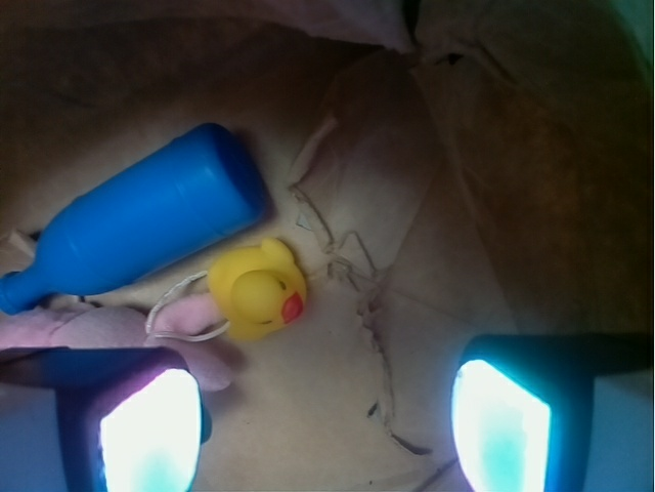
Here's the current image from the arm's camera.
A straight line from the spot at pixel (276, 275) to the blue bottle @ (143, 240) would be 4.2cm long.
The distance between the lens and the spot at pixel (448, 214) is 11.8cm.
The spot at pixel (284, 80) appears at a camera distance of 11.5cm.
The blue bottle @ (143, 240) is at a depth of 10.1cm.
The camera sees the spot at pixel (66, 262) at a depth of 10.4cm.
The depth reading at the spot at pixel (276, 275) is 10.6cm.
